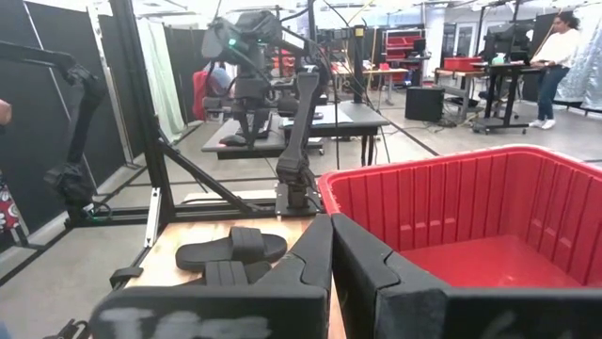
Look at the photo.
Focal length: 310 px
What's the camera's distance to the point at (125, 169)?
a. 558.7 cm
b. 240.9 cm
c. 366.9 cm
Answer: c
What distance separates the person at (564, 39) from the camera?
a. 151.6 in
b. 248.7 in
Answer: a
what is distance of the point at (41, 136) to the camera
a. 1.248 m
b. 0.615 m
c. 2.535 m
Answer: c
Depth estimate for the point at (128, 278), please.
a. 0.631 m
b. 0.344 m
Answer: a
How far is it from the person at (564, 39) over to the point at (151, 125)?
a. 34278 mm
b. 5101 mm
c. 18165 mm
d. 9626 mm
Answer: b
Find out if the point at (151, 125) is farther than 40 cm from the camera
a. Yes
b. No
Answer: a
